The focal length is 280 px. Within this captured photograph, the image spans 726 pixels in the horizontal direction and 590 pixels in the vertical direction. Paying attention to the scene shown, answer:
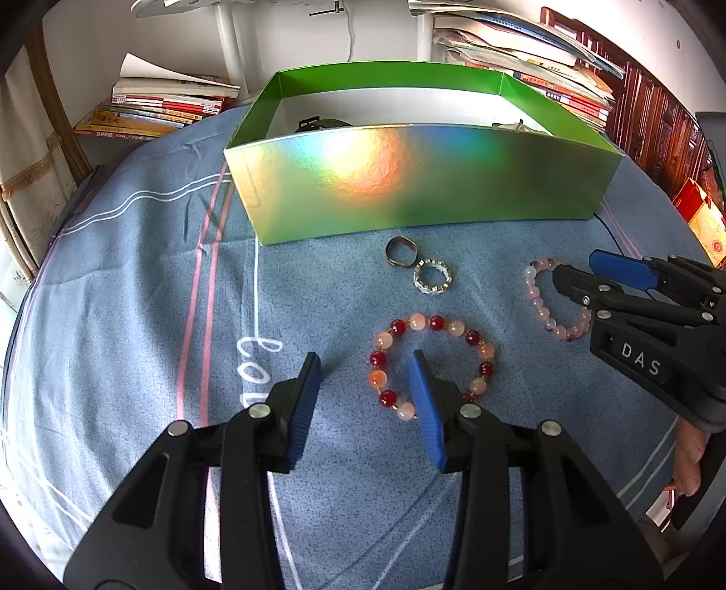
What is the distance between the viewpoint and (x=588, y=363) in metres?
0.117

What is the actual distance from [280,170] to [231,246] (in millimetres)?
75

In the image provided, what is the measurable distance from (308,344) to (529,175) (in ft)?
0.545

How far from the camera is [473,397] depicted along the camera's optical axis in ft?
0.379

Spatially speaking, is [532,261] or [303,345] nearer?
[303,345]

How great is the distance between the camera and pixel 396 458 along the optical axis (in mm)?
103

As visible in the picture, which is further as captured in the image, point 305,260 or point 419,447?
point 305,260

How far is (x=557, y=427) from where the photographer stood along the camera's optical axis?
6.1cm

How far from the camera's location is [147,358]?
127 millimetres

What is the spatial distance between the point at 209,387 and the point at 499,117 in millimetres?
404

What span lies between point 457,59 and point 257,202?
451mm

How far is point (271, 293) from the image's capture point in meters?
0.152

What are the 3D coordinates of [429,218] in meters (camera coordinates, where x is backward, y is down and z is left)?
(-0.170, -0.045, -0.042)

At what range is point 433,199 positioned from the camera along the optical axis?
0.517 feet

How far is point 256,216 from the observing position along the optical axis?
15.0 cm

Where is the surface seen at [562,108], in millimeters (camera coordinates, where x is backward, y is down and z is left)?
(-171, -170, -189)

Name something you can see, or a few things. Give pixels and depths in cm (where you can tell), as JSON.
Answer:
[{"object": "green box", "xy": [409, 182], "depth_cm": 14.5}, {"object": "studded ring", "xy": [432, 276]}, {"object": "plain ring", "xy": [400, 252]}, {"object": "red bracelet", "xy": [431, 363]}, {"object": "blue cloth", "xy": [136, 295], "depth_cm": 15.1}]

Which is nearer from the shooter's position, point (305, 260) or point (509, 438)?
point (509, 438)
